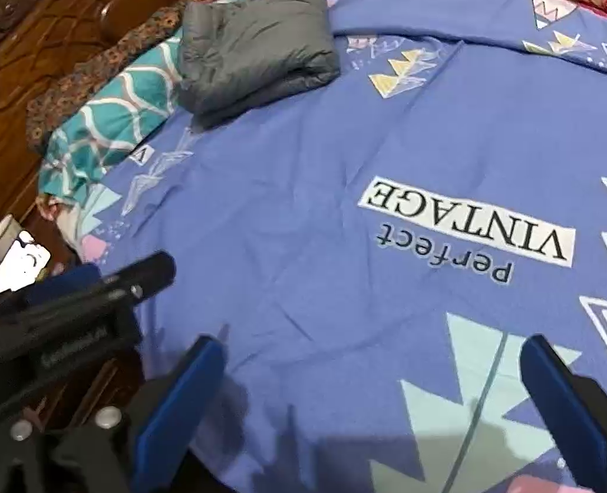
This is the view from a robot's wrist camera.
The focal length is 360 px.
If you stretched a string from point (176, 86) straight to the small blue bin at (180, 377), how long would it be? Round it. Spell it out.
Small blue bin not found
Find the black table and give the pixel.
Can't see any black table
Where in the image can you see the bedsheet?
(424, 153)
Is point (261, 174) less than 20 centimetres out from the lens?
Nope
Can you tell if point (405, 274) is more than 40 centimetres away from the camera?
Nope
